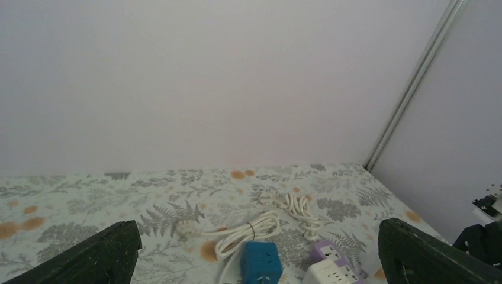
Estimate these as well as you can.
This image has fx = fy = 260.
How much reach is still needed along the approach axis to get level with the plug at [260, 260]?
Answer:
The forward distance from the fingertips along the gripper's pointing direction to the plug at [260, 260] is 24.2 cm.
How much lateral travel brings the tool tip in line with the plug at [260, 260]?
Answer:
The horizontal offset in the image from the tool tip to the plug at [260, 260] is 1.0 cm to the right.
